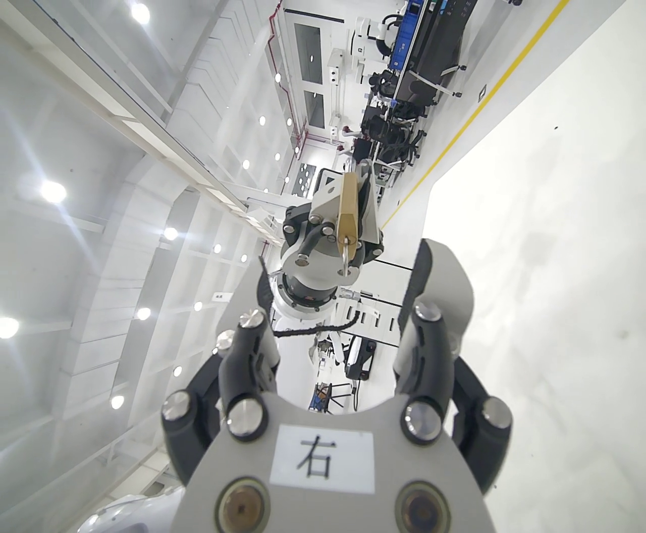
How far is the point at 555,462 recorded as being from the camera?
0.594ft

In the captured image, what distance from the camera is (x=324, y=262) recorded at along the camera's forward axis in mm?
222

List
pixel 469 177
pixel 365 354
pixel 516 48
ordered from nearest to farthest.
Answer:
1. pixel 469 177
2. pixel 516 48
3. pixel 365 354

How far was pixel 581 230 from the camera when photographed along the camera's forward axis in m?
0.213

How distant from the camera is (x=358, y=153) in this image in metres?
4.930

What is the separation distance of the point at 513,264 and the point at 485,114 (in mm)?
2258

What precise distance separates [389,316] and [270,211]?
168.97 inches

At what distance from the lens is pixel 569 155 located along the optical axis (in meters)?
0.241

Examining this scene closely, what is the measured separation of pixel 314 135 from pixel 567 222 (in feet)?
23.016

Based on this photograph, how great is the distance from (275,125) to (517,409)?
667.9 centimetres

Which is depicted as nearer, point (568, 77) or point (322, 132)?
point (568, 77)

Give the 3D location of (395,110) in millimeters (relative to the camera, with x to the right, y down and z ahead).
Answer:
(1235, -2587, 4269)

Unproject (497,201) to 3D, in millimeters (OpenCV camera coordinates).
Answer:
(258, -81, 359)

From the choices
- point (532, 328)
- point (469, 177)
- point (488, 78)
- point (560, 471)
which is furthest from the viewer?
point (488, 78)

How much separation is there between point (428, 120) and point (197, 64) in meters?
3.673

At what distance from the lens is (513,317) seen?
27.9 cm

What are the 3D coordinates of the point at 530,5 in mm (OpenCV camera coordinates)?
(1399, -1715, 1441)

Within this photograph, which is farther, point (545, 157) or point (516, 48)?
point (516, 48)

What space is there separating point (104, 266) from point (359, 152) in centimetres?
460.8

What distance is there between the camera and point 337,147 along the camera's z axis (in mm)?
6420

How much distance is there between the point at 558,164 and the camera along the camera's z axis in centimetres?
25.3

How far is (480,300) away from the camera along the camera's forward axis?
1.152ft

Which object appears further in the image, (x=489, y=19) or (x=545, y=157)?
(x=489, y=19)
